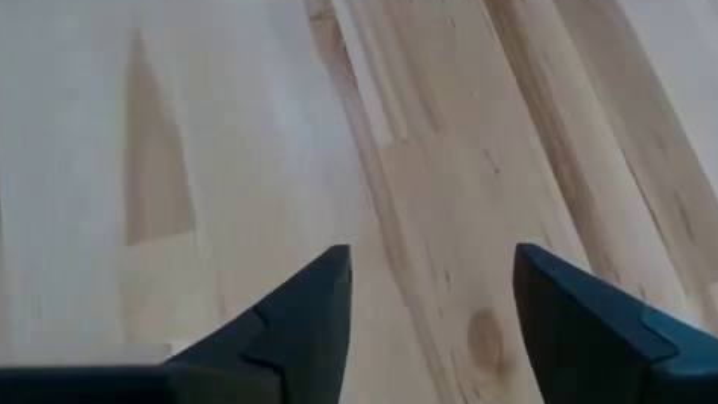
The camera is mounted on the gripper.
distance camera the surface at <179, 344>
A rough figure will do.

The camera is 22 cm from the surface at <179, 344>.

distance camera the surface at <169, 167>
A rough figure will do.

The camera is 24 cm from the surface at <169, 167>.

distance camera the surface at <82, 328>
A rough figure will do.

The camera is 22 cm from the surface at <82, 328>.

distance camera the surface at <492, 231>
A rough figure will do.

The camera is 24 cm from the surface at <492, 231>.

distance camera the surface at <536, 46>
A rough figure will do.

The camera is 28 cm from the surface at <536, 46>.

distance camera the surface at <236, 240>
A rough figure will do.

The camera is 23 cm from the surface at <236, 240>.

